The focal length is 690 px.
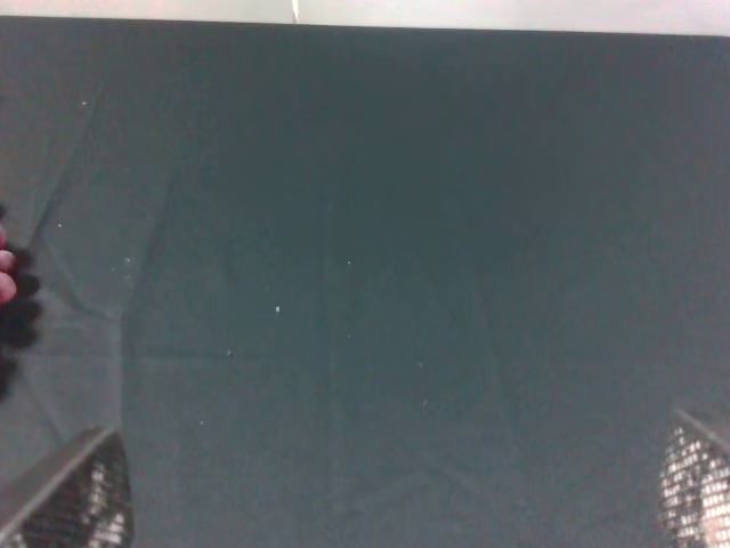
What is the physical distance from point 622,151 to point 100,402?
0.421 metres

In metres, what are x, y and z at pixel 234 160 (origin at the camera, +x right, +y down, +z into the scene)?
(-0.102, -0.088, 0.537)

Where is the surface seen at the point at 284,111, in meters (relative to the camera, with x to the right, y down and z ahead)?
(-0.068, -0.135, 0.576)

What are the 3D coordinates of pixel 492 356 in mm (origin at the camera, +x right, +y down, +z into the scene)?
(77, 50, 428)

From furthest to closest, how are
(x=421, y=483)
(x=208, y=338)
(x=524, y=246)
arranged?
(x=524, y=246)
(x=208, y=338)
(x=421, y=483)

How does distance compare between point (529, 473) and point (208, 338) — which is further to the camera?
point (208, 338)

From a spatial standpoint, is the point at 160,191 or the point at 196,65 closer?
the point at 160,191

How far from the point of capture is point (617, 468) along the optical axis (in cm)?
38.3

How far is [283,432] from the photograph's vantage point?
1.289ft

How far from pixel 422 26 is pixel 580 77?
0.508 feet

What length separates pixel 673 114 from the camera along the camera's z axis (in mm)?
585

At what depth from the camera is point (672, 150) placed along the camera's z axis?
1.825 ft

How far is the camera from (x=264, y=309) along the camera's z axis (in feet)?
1.466

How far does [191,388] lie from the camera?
409 millimetres

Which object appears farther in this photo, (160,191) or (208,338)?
(160,191)

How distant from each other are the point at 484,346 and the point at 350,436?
102mm

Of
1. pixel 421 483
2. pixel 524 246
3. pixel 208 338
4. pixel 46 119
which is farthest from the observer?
pixel 46 119

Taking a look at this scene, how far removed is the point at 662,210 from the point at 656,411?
6.76 inches

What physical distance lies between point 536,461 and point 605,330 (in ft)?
0.347

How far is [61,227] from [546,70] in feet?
1.388

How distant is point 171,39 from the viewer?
0.640m

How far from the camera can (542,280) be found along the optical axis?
1.531 feet

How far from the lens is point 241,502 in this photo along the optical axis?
0.367 metres
